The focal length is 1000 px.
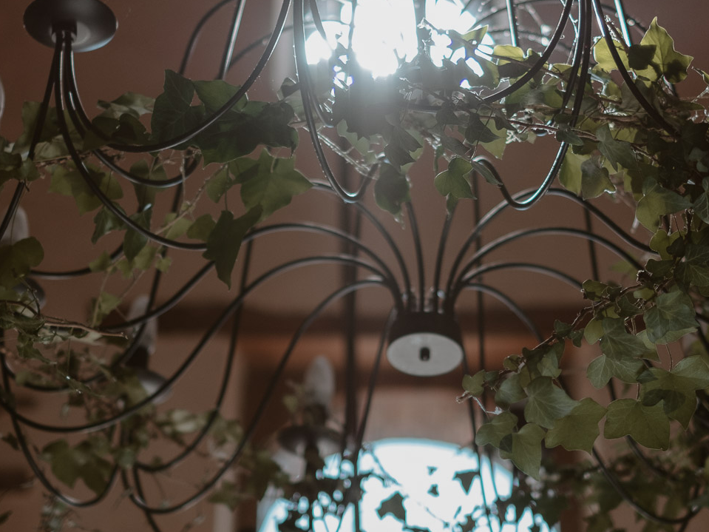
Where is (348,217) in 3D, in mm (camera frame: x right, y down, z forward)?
(-18, -156, 3238)

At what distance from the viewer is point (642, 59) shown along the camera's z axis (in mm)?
977

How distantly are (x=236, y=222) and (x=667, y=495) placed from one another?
0.97m

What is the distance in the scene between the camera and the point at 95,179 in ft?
3.64

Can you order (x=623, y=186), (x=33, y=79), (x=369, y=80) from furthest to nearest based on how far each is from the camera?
(x=33, y=79), (x=623, y=186), (x=369, y=80)

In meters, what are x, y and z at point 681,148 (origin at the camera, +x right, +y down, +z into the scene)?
(0.32, -0.11, 0.96)

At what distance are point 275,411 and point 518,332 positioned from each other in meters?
0.83

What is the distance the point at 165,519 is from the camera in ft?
9.95

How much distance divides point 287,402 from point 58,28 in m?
1.15

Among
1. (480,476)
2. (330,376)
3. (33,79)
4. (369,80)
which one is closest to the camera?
(369,80)

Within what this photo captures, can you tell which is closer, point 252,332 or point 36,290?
point 36,290

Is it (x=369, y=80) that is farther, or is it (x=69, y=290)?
(x=69, y=290)

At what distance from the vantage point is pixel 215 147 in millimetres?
1002

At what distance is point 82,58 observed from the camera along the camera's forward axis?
8.56 feet

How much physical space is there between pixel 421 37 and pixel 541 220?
2.46 metres

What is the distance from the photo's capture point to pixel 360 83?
0.95 m

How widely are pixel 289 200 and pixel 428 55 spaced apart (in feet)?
0.74

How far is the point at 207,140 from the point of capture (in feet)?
3.28

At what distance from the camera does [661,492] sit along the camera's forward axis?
1615 millimetres

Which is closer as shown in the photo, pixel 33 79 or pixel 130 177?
pixel 130 177

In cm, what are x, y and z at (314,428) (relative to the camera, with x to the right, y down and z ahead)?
(-8, 33, 206)

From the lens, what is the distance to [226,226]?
1.01 m

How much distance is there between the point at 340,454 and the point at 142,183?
2.71 feet
